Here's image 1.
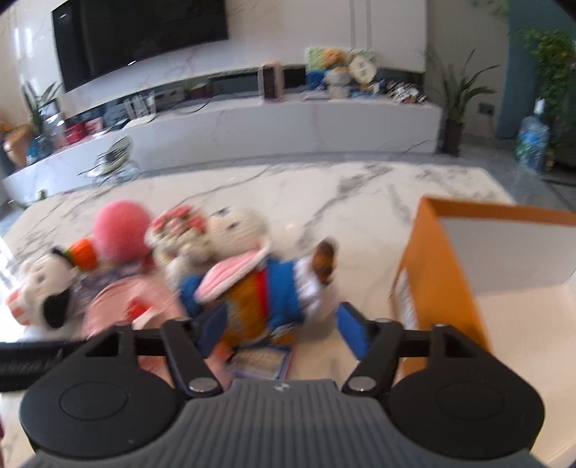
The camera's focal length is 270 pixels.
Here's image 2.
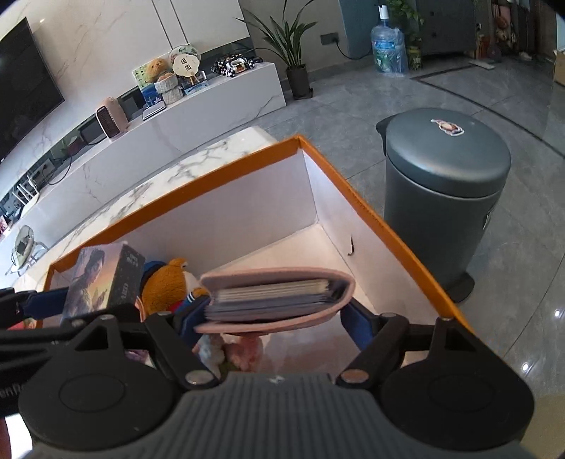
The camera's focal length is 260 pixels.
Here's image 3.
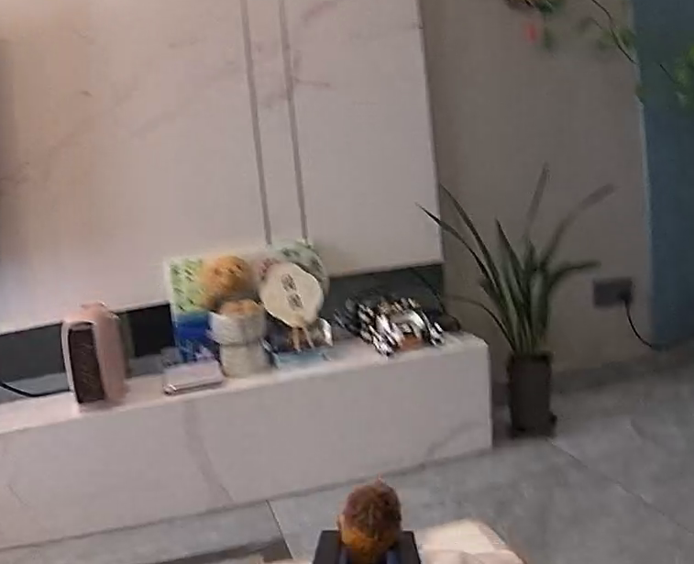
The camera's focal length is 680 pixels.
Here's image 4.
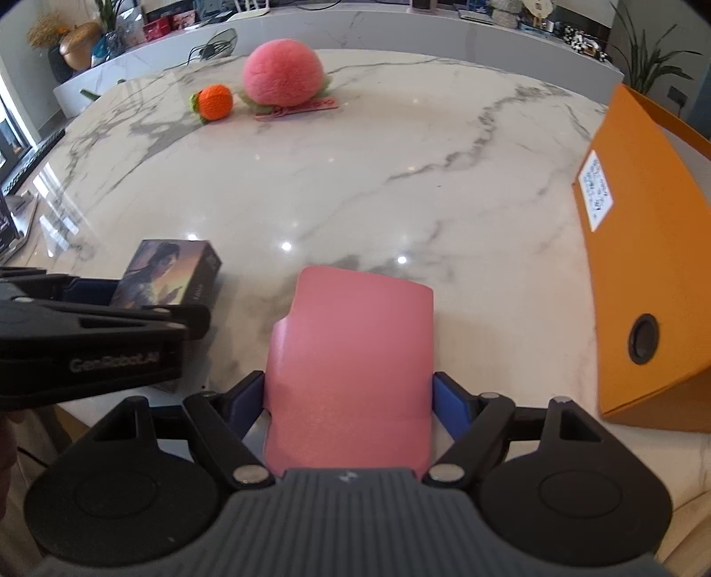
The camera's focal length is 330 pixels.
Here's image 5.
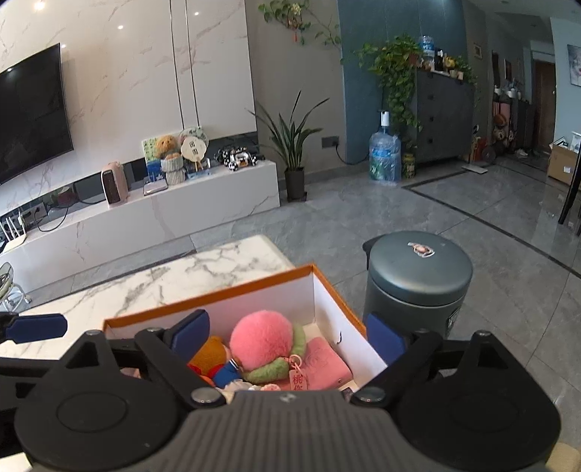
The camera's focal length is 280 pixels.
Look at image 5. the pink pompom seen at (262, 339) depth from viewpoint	0.31 meters
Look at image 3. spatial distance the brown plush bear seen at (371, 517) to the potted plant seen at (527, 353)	1.83 meters
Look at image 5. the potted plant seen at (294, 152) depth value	1.80 meters
